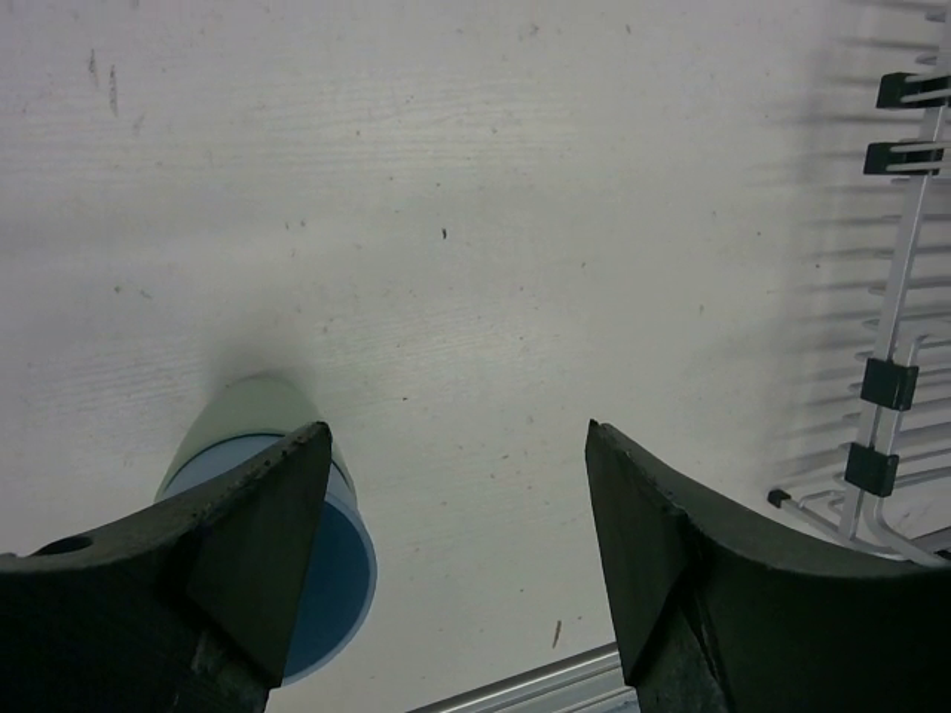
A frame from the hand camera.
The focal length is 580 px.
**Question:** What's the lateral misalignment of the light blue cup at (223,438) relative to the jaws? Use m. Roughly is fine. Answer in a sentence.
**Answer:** Laterally, the light blue cup at (223,438) lies away from the gripper tips by 0.09 meters to the left.

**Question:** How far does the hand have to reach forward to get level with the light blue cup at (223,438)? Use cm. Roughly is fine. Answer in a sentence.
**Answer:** To be level with the light blue cup at (223,438), the gripper must still advance 5 centimeters.

